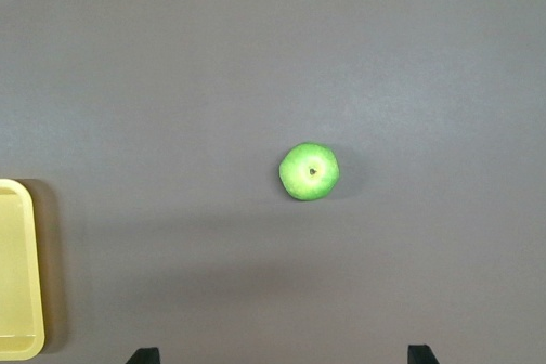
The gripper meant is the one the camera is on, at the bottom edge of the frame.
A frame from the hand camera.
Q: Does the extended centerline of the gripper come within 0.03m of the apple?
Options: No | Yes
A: No
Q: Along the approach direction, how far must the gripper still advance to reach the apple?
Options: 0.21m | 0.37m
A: 0.37m
